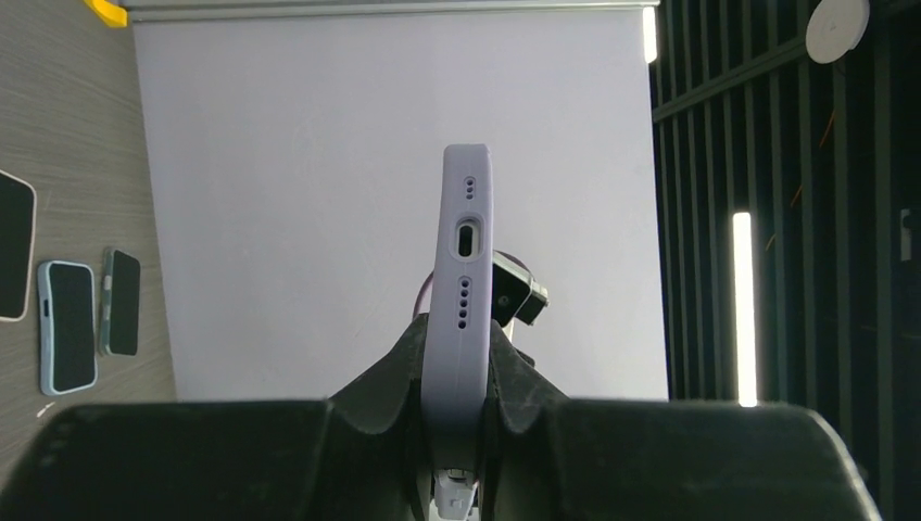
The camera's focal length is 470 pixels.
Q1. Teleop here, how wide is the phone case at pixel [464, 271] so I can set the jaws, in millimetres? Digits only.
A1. 12

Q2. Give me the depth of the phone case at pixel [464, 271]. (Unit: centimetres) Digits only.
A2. 10.1

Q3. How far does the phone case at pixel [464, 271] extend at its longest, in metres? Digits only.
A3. 0.079

